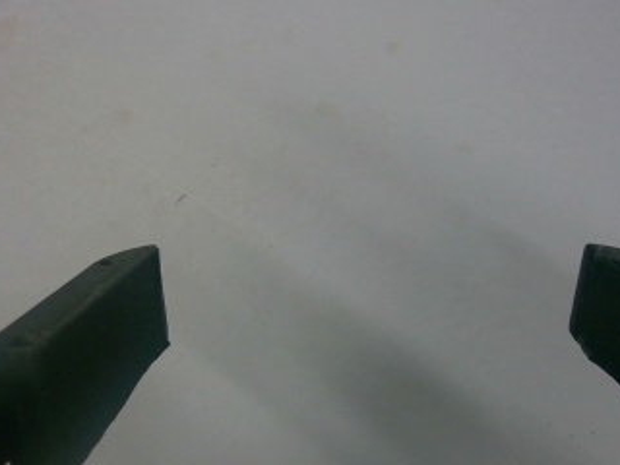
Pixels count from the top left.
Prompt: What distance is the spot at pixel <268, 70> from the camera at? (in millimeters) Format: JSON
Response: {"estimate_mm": 188}

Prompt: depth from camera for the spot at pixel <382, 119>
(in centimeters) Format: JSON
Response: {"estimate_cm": 17.4}

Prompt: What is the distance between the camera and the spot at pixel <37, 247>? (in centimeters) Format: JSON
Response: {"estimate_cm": 16.9}

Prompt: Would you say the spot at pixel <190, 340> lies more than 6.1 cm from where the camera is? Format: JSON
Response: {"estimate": true}

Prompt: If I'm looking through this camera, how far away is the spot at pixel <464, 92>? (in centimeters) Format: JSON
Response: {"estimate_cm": 17.5}

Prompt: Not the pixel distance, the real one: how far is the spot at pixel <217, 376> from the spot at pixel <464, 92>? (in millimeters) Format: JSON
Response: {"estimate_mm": 149}

